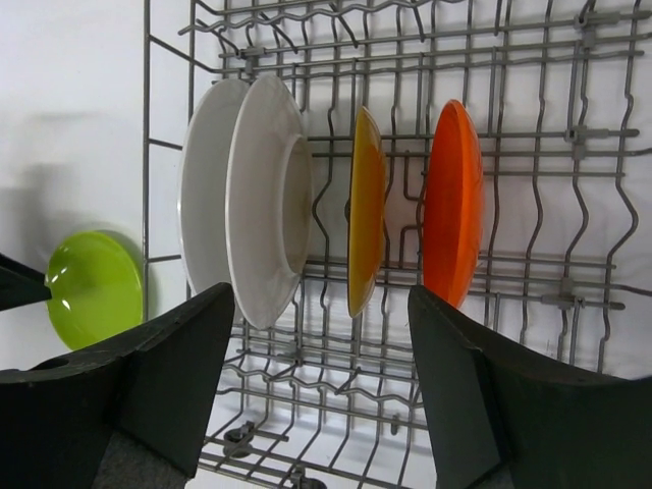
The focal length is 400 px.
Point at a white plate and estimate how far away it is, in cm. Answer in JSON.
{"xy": [270, 160], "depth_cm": 24.0}
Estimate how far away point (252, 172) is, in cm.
22.4
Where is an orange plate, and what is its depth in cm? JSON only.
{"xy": [460, 243], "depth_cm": 20.6}
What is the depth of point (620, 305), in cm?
30.3
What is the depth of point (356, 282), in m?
0.237
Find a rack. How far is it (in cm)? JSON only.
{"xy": [318, 392], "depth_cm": 38.8}
